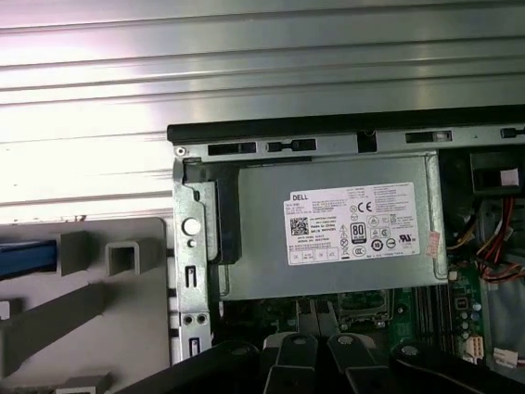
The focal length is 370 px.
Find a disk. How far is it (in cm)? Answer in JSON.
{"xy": [24, 257], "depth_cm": 28.5}
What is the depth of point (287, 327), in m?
0.345
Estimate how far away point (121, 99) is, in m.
0.375
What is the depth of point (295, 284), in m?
0.212
